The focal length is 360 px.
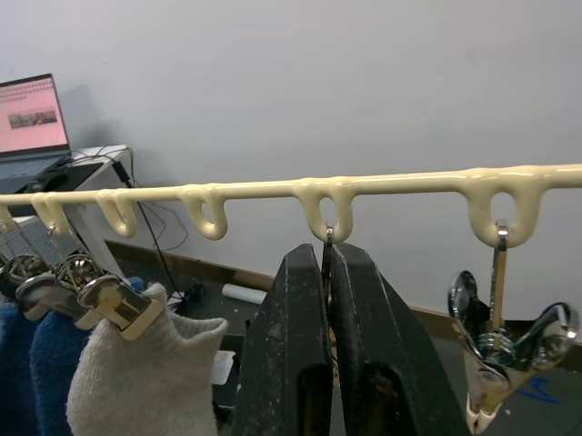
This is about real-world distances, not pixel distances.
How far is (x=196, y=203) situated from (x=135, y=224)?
0.036m

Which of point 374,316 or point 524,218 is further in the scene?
point 524,218

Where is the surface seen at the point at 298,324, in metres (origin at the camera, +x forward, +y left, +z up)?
(0.065, -0.001, -0.020)

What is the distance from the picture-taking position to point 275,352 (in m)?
0.061

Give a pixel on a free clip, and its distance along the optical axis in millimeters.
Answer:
(327, 238), 105 millimeters

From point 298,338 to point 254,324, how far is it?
0.042 feet

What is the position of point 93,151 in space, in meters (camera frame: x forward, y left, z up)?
(1.003, 0.562, 0.183)

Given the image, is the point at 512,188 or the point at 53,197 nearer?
the point at 512,188

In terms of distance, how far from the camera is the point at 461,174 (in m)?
0.093

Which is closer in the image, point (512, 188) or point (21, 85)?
point (512, 188)

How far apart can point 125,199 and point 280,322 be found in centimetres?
9.7

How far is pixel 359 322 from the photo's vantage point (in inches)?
2.60

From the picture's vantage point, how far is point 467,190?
0.306ft

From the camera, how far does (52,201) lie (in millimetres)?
150

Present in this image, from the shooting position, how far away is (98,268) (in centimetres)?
13.2

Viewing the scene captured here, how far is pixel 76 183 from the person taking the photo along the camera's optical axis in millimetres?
881

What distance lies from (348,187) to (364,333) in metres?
0.049

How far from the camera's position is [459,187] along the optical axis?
0.094 meters
